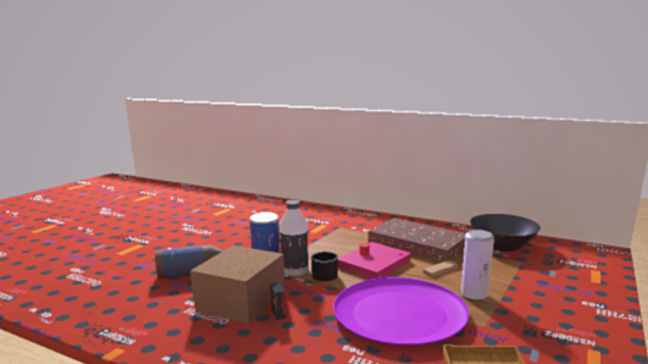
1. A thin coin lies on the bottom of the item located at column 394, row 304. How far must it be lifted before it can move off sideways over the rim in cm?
1.5 centimetres
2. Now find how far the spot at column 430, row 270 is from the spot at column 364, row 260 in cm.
15.0 centimetres
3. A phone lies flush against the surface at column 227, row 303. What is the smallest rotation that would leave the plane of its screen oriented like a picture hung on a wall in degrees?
0°
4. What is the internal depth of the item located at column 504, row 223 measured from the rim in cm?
5.5 centimetres
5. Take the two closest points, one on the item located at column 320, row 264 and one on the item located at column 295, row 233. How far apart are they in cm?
1.5 centimetres
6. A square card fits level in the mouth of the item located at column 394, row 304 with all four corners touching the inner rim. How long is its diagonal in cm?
24.8 centimetres
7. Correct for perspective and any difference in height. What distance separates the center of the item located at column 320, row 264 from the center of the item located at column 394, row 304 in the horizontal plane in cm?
22.6 centimetres
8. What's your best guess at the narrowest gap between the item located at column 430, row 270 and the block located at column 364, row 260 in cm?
5.7 centimetres
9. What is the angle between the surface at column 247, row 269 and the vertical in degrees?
90°
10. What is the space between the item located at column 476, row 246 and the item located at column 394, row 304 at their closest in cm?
2.7 centimetres
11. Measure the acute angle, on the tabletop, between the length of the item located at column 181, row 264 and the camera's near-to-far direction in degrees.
76°
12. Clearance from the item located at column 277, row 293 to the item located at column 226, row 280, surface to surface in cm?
1.0 centimetres
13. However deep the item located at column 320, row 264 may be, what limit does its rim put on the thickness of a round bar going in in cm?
5.4 centimetres
